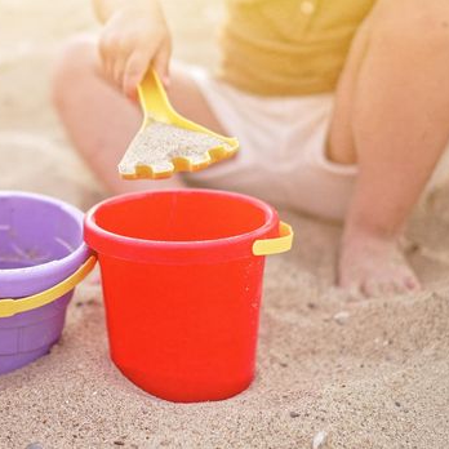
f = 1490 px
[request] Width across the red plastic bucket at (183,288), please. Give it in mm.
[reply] 169 mm
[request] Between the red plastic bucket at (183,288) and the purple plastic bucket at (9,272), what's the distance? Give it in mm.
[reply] 139 mm
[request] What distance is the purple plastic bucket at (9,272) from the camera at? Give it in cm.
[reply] 117.7 cm
